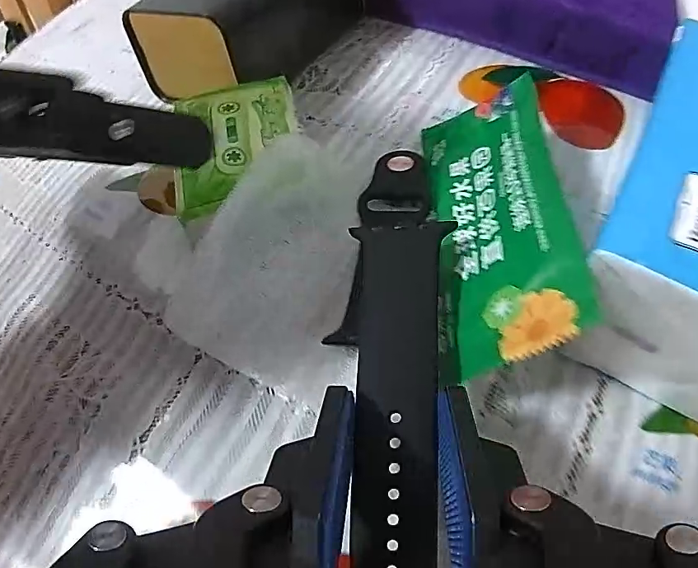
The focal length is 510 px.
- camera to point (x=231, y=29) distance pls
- Roughly 200 mm.
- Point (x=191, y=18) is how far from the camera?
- 198 mm, roughly.
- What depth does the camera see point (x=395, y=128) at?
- Its depth is about 223 mm.
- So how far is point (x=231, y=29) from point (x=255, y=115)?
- 44 mm or so.
